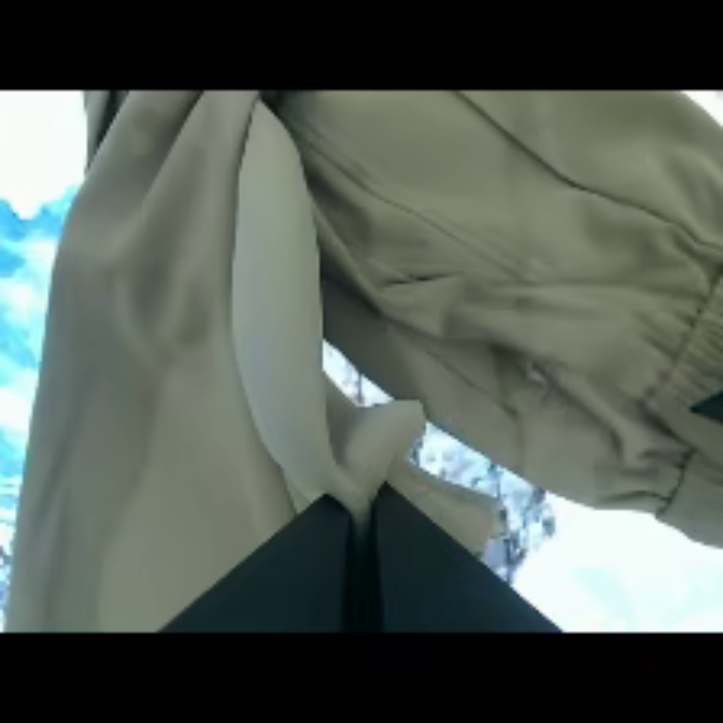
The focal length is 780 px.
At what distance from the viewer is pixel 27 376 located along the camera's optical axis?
0.392 m

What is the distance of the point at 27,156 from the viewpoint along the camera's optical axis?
1.326ft

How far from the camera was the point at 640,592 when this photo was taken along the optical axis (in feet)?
1.321

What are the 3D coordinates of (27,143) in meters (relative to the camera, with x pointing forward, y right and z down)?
(0.405, -0.162, -0.122)

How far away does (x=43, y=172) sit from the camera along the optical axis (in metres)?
0.404

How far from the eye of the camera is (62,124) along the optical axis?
40.9 centimetres

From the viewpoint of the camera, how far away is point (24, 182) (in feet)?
1.320

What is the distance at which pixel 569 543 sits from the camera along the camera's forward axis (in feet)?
1.330

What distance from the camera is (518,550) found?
40.3 cm

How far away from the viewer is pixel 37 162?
40.4cm
